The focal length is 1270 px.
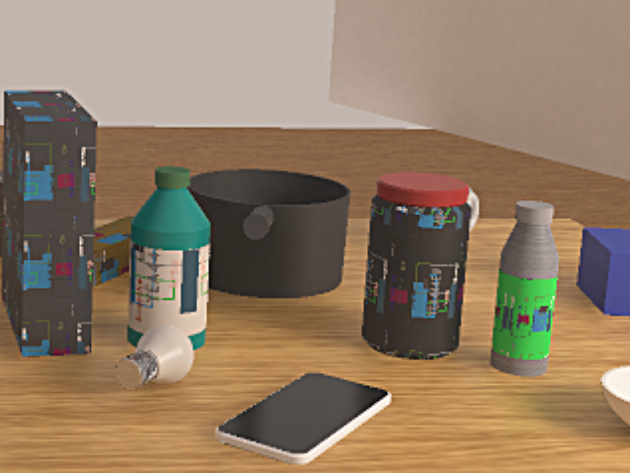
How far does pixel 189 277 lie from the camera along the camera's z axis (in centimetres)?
108.0

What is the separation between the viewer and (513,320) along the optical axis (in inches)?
43.22

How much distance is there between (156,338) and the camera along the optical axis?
100.1 centimetres

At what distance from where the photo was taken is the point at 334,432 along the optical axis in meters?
0.938

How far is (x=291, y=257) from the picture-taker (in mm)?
1256

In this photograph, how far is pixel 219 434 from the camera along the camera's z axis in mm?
920

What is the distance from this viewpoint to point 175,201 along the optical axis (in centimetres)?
107.3

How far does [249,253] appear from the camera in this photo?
49.25 inches

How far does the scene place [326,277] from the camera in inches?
50.80

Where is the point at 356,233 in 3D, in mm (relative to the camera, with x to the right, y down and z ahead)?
(49, -4, 1537)
